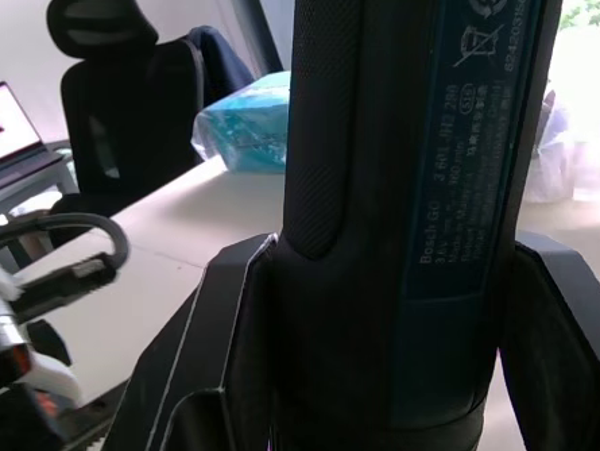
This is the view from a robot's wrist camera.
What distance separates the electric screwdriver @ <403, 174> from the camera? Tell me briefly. It's 6.3 centimeters away.
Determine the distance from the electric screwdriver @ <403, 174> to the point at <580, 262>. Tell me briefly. roughly 3.0 centimeters
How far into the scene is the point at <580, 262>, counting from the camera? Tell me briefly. Maybe 7.1 centimeters.
